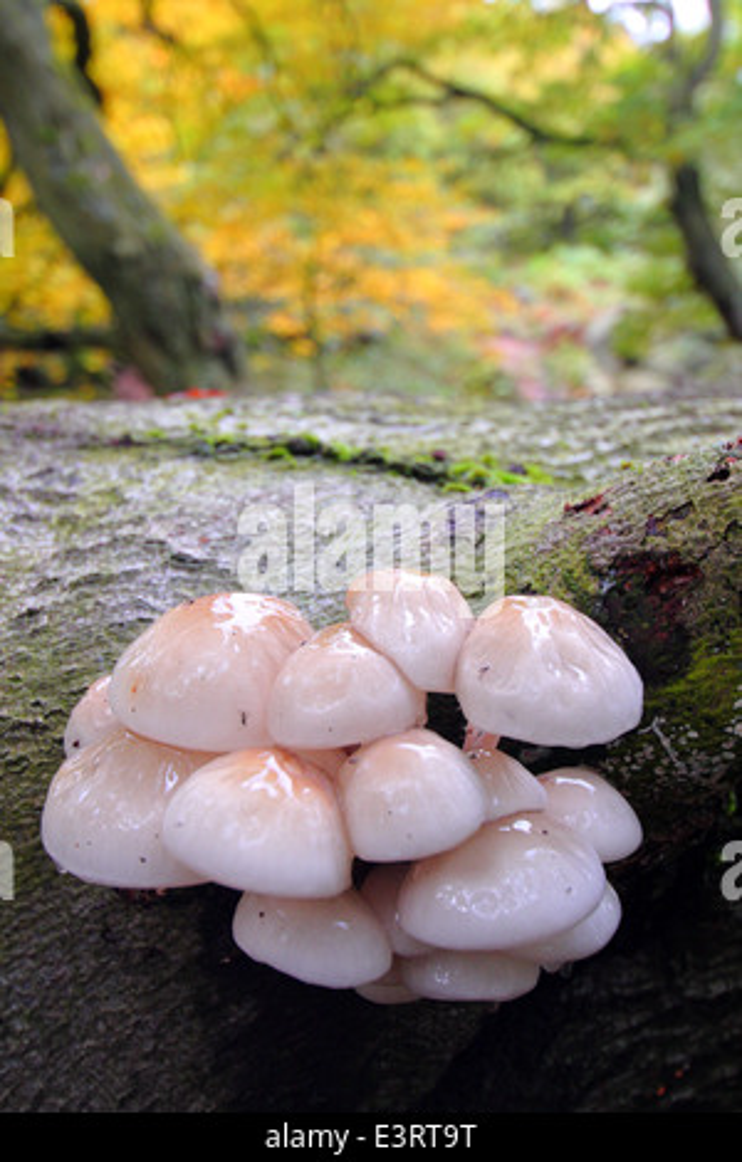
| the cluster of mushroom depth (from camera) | 20.6 centimeters |
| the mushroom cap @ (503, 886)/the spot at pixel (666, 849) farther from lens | the spot at pixel (666, 849) |
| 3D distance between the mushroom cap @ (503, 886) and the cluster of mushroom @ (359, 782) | 3.6 centimeters |
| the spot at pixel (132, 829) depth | 21.4 centimeters |
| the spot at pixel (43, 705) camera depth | 27.1 centimeters |
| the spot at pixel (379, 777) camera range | 20.4 centimeters |
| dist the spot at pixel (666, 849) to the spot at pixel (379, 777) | 8.1 centimeters |
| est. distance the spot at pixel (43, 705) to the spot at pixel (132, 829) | 7.2 centimeters |
